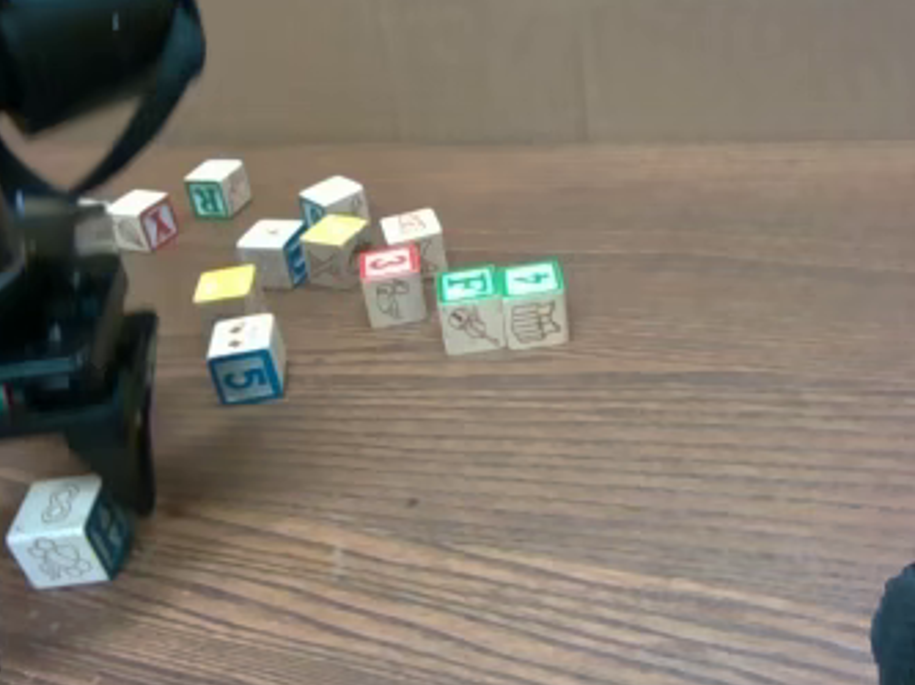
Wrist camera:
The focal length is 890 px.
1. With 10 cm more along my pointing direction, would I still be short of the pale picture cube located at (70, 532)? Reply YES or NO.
YES.
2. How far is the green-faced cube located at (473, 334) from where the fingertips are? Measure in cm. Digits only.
33.7
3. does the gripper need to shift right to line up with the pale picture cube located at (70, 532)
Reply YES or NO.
NO.
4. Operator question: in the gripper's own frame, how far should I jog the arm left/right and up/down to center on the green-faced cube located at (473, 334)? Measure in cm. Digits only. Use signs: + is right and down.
0.6, 13.2
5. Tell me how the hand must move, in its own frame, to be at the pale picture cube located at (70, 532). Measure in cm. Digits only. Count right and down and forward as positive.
-14.3, 14.9, 18.5
